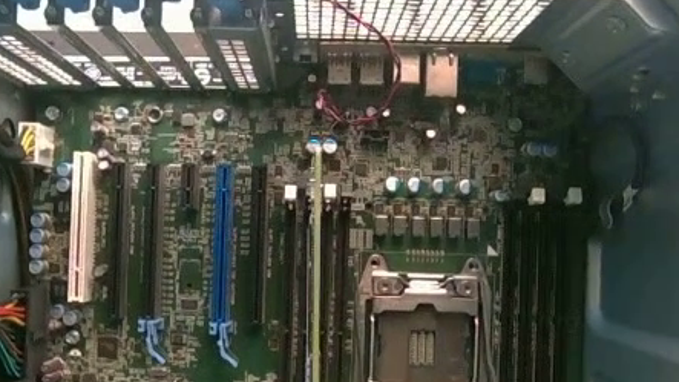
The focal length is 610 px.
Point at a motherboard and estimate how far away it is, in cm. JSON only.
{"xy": [219, 235], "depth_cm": 34.6}
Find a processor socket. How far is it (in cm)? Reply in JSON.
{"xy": [420, 373], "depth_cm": 34.4}
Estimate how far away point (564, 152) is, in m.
0.345
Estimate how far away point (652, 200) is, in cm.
28.3
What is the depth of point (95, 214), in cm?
35.6
